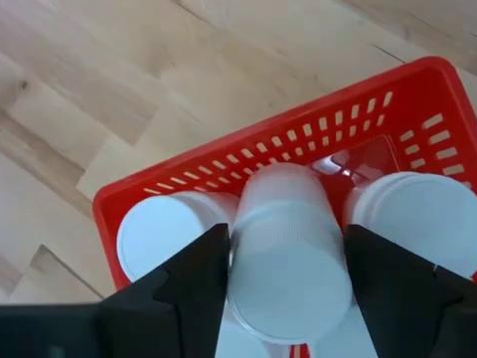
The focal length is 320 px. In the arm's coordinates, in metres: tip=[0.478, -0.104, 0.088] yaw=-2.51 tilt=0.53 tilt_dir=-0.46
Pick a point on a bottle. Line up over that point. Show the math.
Bottle: pixel (288, 261)
Where the gripper would land: (288, 238)
Gap right in the image ~ 0.004 m
Gap up in the image ~ -0.005 m
Image right, in the arm's axes = (cos(yaw), sin(yaw)) = (cos(-2.51), sin(-2.51)) = (-0.807, -0.590)
Image up, in the arm's axes = (-sin(yaw), cos(yaw)) = (0.590, -0.807)
Move = gap right * image right + gap up * image up = 0.004 * (-0.807, -0.590) + (-0.005) * (0.590, -0.807) = (-0.006, 0.002) m
New position = tip + move = (0.478, -0.104) + (-0.006, 0.002) = (0.472, -0.102) m
Length of the move = sqrt((-0.006)**2 + 0.002**2) = 0.006 m
Lined up before moving (within 0.02 m)? 0.006 < 0.02, so yes
